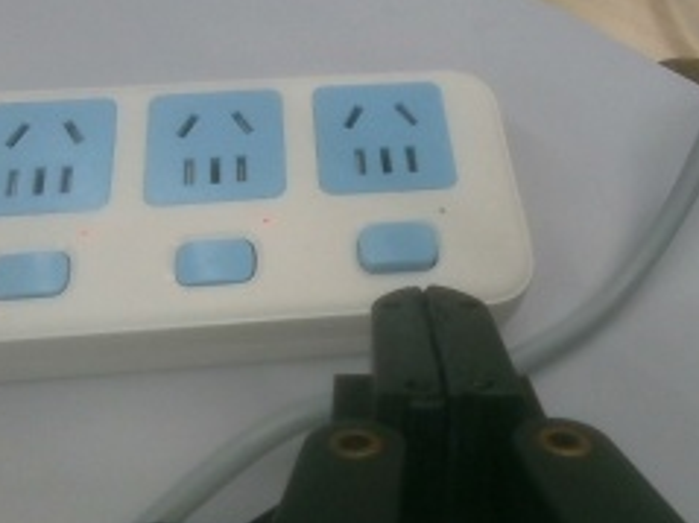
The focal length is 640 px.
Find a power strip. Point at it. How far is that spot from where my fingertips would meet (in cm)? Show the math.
Where the fingertips would meet: at (417, 334), depth ≈ 11.2 cm
Power strip: at (156, 223), depth ≈ 15.0 cm
Forward = object depth − fingertip depth = 15.0 − 11.2 = 3.8 cm
Right of the fingertips ≈ -5.9 cm
Down from the fingertips ≈ -2.4 cm
Distance = √(forward² + right² + down²) = √(3.8² + (-5.9)² + (-2.4)²) = 7.4 cm
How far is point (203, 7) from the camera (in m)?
0.220
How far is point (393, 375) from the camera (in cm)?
8.3
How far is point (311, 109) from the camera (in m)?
0.166
